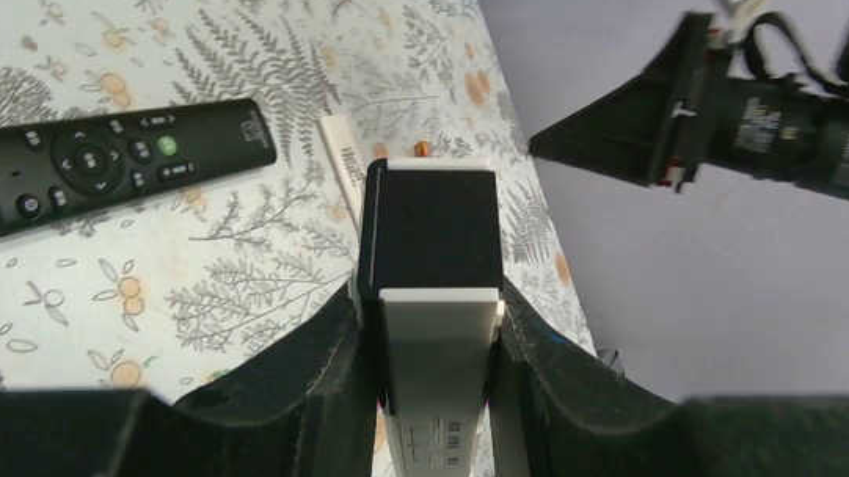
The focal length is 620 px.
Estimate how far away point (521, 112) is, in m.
0.81
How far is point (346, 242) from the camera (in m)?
0.40
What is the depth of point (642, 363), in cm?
79.3
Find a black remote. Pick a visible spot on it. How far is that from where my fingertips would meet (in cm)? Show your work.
Where the fingertips would meet: pixel (434, 285), depth ≈ 14.9 cm
Black remote: pixel (32, 174), depth ≈ 22.4 cm
Ahead = object depth − fingertip depth = 22.4 − 14.9 = 7.5 cm
Right of the fingertips ≈ -14.9 cm
Down from the fingertips ≈ -3.1 cm
Straight-line distance = √(ahead² + right² + down²) = √(7.5² + (-14.9)² + (-3.1)²) = 17.0 cm
